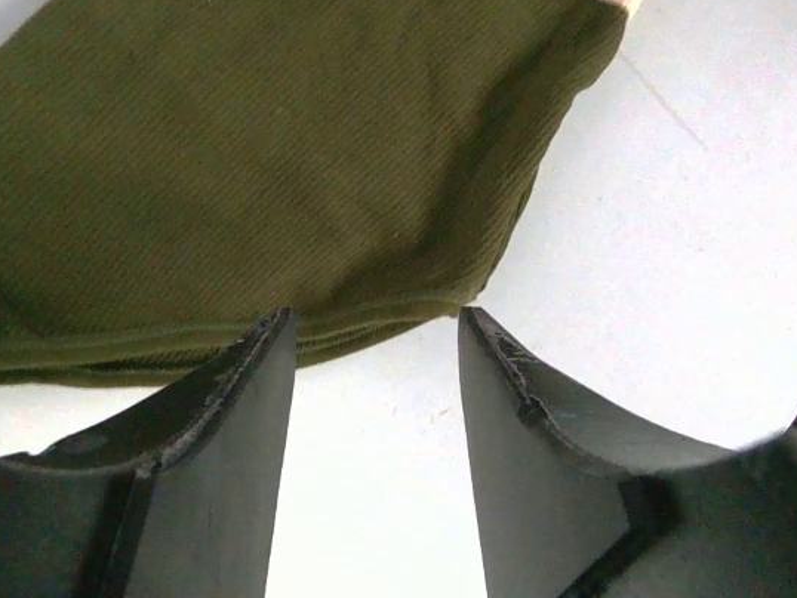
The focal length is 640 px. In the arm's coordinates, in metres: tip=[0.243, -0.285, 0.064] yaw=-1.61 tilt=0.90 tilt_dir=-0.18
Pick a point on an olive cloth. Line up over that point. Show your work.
Olive cloth: at (248, 135)
Spot straight below the gripper: (346, 307)
Offset right in the image ~ -0.031 m
Offset up in the image ~ 0.054 m
Image right, in the arm's axes = (cos(yaw), sin(yaw)) = (cos(-1.61), sin(-1.61)) = (-0.039, -0.999)
Image up, in the arm's axes = (-sin(yaw), cos(yaw)) = (0.999, -0.039)
Move = offset right * image right + offset up * image up = -0.031 * (-0.039, -0.999) + 0.054 * (0.999, -0.039) = (0.055, 0.029) m
Target = tip + move = (0.243, -0.285) + (0.055, 0.029) = (0.298, -0.256) m
Distance to move = sqrt(0.055**2 + 0.029**2) = 0.062 m
Already lined up (within 0.02 m)? 0.062 >= 0.02, so no
